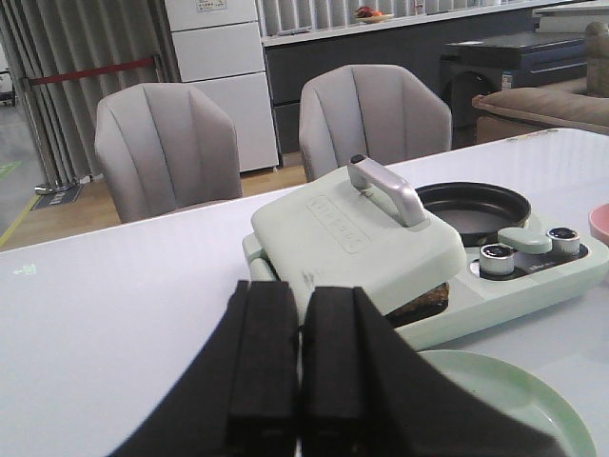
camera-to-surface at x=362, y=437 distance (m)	0.08
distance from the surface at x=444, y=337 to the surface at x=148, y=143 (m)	1.47
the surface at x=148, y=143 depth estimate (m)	1.70
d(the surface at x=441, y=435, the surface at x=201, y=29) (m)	3.38
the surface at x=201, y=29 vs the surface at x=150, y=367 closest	surface at x=150, y=367
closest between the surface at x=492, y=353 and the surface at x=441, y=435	surface at x=441, y=435
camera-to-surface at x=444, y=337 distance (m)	0.45
